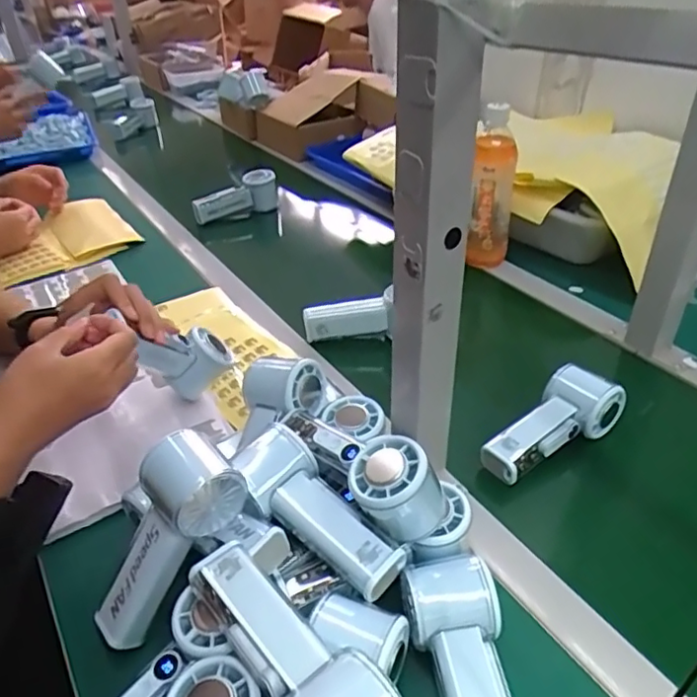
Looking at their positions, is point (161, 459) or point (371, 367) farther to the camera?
point (371, 367)

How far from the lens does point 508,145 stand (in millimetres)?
800

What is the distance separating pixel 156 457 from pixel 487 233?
60.5cm

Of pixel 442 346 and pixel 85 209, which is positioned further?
pixel 85 209

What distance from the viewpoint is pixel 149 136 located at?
67.61 inches

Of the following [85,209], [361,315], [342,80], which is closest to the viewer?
[361,315]

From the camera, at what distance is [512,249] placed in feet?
3.04

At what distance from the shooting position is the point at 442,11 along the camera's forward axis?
0.32 metres

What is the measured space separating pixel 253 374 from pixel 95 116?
188.4 centimetres

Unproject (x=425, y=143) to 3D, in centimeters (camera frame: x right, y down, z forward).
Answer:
(4.8, -12.7, 37.3)

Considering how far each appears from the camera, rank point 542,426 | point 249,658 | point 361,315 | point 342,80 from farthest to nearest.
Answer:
point 342,80 → point 361,315 → point 542,426 → point 249,658

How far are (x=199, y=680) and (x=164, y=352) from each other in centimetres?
31.1

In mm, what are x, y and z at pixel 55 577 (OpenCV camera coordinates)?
(-260, 203, 532)

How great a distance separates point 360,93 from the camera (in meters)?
1.33

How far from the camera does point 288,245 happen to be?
1174mm

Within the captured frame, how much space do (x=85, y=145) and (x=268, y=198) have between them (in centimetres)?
70.4

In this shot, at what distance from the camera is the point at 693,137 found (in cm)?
56.6

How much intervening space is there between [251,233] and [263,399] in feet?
2.16

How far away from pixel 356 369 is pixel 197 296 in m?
0.25

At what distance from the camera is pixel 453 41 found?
332 mm

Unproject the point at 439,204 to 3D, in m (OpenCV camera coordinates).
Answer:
(0.059, -0.093, 0.388)

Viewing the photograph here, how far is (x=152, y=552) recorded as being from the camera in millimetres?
421

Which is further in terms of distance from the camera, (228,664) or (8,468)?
(8,468)
